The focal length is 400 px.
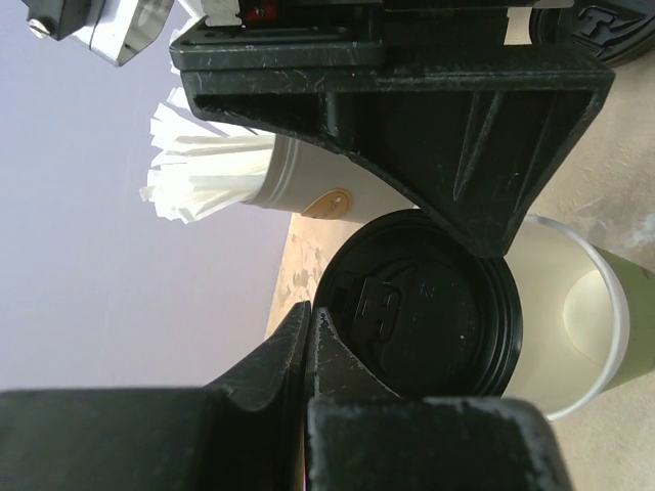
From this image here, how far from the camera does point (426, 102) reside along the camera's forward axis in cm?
10.9

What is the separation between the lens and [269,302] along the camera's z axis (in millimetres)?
651

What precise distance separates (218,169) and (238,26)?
22.3cm

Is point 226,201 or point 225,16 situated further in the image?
point 226,201

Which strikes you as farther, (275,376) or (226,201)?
(226,201)

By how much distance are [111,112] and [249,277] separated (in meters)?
0.29

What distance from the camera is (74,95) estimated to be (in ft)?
1.50

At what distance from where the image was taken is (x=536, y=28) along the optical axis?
0.891 ft

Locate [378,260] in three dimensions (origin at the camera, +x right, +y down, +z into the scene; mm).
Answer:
(19, 5, 172)

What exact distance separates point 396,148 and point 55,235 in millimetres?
515

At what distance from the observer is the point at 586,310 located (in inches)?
9.79

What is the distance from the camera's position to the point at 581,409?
24.5cm

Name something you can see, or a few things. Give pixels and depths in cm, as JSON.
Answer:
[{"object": "cup", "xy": [575, 329], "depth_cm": 25.3}]

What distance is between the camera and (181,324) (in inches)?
23.35

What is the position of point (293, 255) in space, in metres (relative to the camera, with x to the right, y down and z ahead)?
(-0.062, 0.010, 0.604)

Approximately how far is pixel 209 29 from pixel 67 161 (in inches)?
18.58

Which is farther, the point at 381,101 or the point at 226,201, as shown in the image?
the point at 226,201

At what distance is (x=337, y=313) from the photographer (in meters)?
0.17
